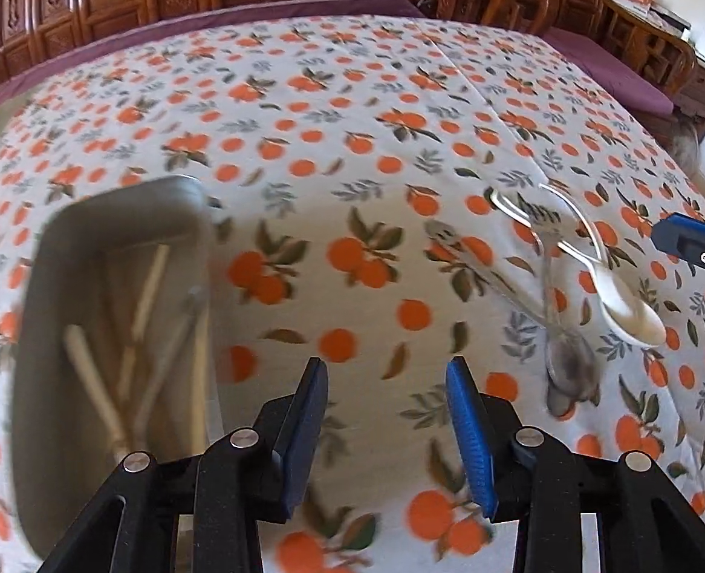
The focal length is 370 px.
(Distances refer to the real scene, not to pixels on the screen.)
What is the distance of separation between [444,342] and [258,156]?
0.212 meters

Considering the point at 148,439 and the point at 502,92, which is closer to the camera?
the point at 148,439

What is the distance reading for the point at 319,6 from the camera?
0.852m

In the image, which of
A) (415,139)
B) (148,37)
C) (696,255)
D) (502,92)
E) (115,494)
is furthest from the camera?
(148,37)

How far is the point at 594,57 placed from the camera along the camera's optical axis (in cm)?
82.3

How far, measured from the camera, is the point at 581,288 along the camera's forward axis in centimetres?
23.6

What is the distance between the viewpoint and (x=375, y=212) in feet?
0.865

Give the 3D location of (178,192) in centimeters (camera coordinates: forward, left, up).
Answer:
(20.6, 10.9, 5.7)

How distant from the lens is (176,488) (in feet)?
0.227

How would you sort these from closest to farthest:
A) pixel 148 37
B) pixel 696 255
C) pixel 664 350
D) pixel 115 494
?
pixel 115 494 → pixel 696 255 → pixel 664 350 → pixel 148 37

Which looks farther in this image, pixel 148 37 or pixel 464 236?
pixel 148 37

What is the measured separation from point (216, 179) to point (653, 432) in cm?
37.6

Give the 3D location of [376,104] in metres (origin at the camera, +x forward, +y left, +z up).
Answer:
(0.346, -0.021, 0.184)

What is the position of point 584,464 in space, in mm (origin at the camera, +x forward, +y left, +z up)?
(67, -53, -42)

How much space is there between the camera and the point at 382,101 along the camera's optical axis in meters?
0.351

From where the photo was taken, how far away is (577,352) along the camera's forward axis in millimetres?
196

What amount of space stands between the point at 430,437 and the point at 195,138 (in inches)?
12.33

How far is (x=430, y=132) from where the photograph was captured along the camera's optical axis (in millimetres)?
325

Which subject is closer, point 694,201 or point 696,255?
point 696,255

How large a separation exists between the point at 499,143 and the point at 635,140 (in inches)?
10.29

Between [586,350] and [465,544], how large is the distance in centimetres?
13.9

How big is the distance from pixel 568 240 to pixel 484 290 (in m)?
0.099

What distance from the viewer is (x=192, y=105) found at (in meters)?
0.341
